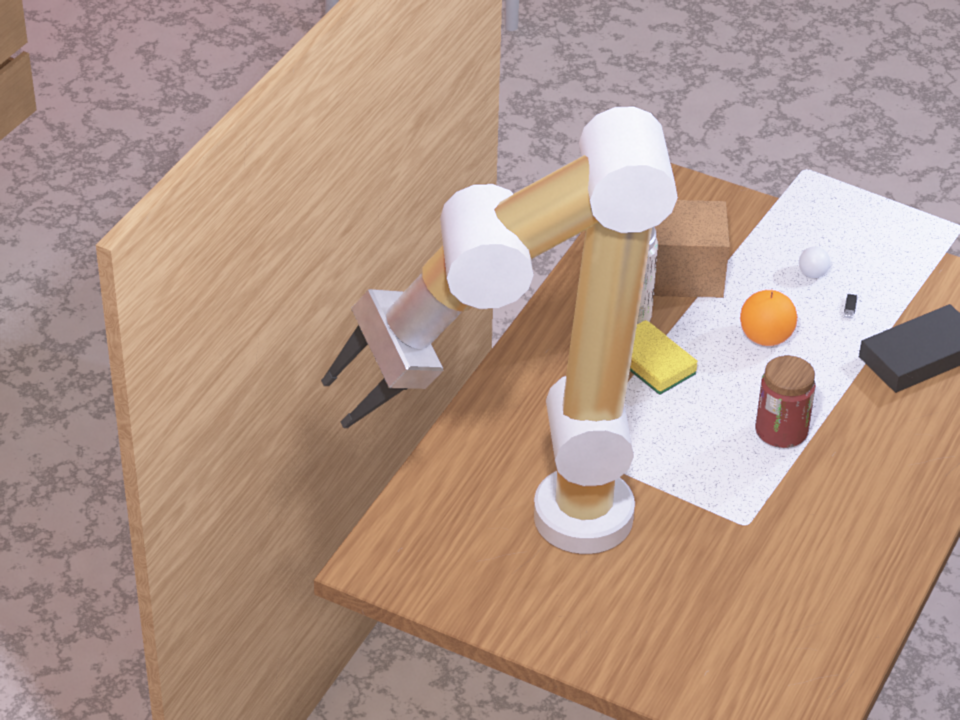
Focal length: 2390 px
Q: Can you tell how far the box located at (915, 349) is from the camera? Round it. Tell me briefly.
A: 10 feet or so.
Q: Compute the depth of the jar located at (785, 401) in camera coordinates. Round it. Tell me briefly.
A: 10 feet.
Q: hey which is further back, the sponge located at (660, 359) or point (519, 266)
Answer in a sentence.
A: The sponge located at (660, 359) is more distant.
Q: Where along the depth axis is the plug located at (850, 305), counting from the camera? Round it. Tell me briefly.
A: Estimated at 10 feet.
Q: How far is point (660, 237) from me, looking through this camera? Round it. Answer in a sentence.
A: The depth is 10 feet.
